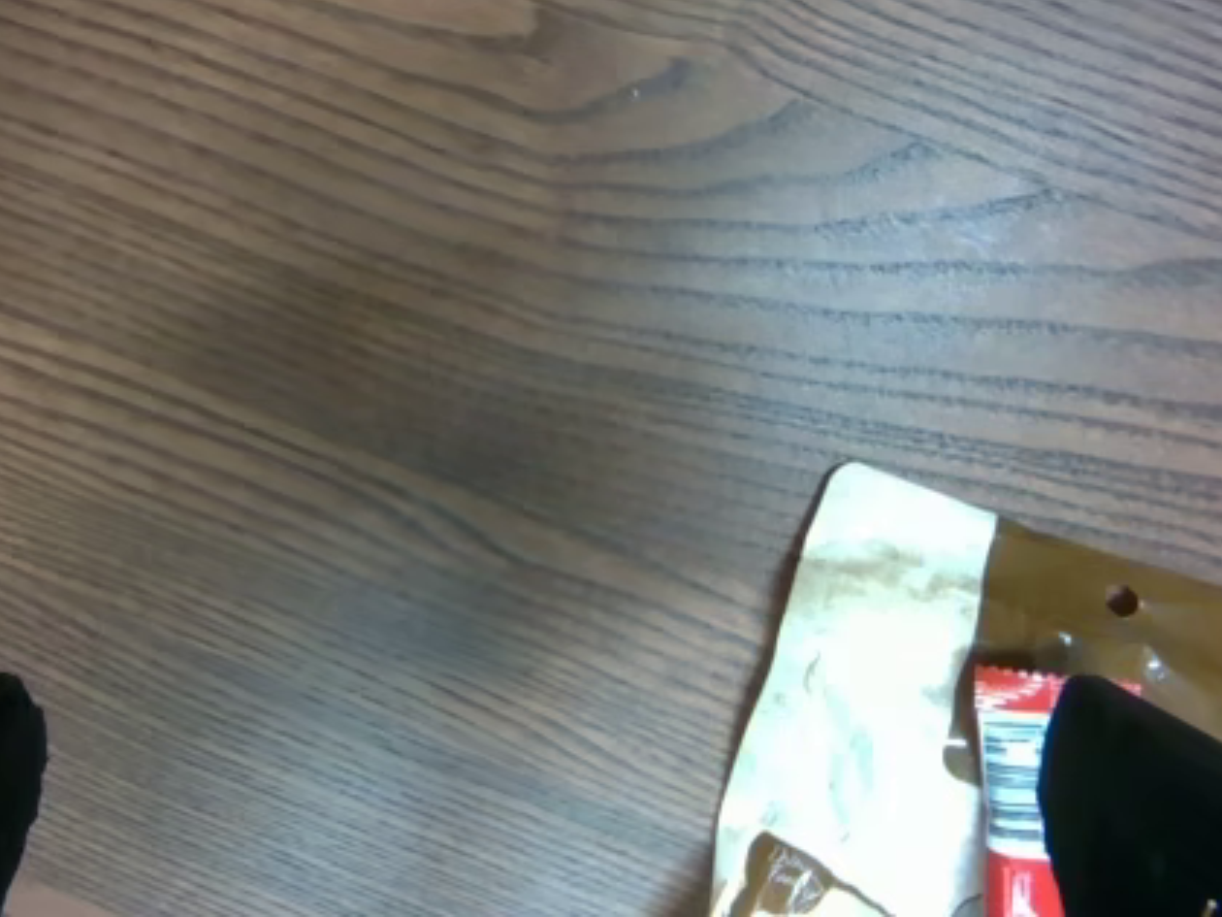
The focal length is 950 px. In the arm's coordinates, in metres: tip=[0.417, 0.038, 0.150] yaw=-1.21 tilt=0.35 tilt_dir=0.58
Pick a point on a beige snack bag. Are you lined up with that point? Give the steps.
Beige snack bag: at (935, 595)
Spot straight below the gripper: (573, 458)
Offset right in the picture ≈ 0.094 m
Offset up in the picture ≈ -0.032 m
Picture right, in the arm's axes = (cos(yaw), sin(yaw)) = (cos(-1.21), sin(-1.21)) = (0.353, -0.936)
Picture up, in the arm's axes = (-sin(yaw), cos(yaw)) = (0.936, 0.353)
Move = offset right × picture right + offset up × picture up = 0.094 × (0.353, -0.936) + (-0.032) × (0.936, 0.353) = (0.003, -0.099) m
Goal = tip + move = (0.417, 0.038) + (0.003, -0.099) = (0.420, -0.061) m
Distance to move = √(0.003² + (-0.099)²) = 0.099 m
Lined up (within 0.02 m)? 0.099 ≥ 0.02, so no
